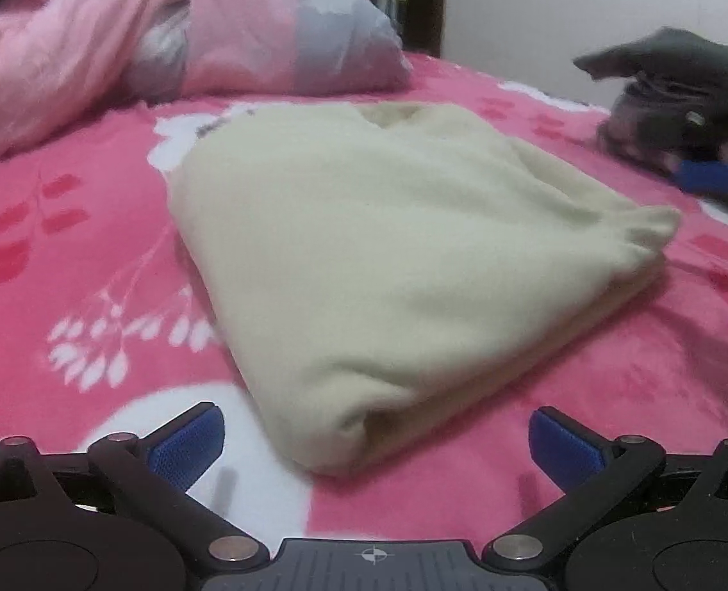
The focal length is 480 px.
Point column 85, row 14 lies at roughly 51 cm from the camera.
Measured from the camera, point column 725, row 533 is 5 cm away.
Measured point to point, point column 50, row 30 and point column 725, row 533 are 77 cm apart.
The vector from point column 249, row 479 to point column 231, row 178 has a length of 15 cm.
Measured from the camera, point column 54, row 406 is 18 cm away.
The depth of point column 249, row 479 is 16 cm.
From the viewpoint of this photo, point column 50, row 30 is 48 cm away.
